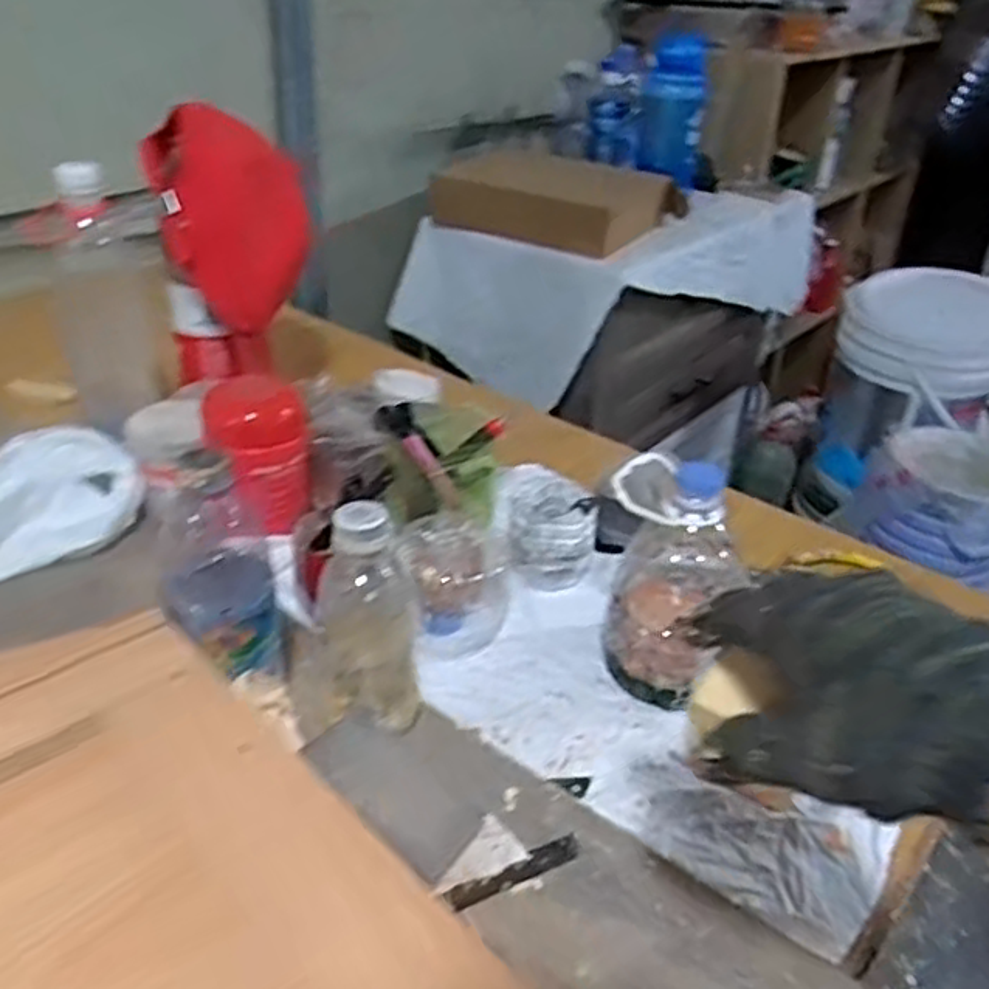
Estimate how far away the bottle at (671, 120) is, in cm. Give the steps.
Edges: (683, 32), (662, 175)
Real size ≈ 25.0 cm
Size in pixels = √((683 − 662)² + (175 − 32)²) = 145 px
Focal length ≈ 940 px
Distance from the camera = focal length × real size ÷ size in pixels = 940 × 25.0 ÷ 145 = 162.1 cm
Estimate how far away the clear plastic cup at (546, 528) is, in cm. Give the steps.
Edges: (540, 465), (541, 591)
Real size ≈ 10.6 cm
Size in pixels = √((541 − 540)² + (591 − 465)²) = 126 px
Distance from the camera = focal length × real size ÷ size in pixels = 940 × 10.6 ÷ 126 = 79.1 cm
